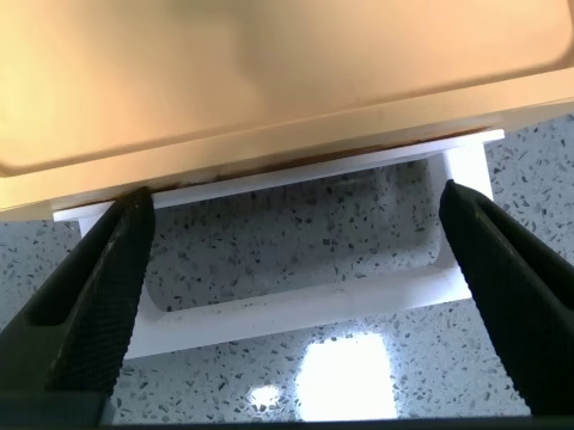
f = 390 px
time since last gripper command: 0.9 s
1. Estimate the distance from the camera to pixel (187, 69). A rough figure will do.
approximately 10 cm
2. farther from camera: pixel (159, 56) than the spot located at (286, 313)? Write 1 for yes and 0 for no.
0
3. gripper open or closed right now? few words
open, fingers wide apart
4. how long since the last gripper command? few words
0.9 s
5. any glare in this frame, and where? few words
yes, bright reflection at bottom centre
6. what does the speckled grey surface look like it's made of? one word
stone
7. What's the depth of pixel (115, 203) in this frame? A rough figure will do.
approximately 10 cm
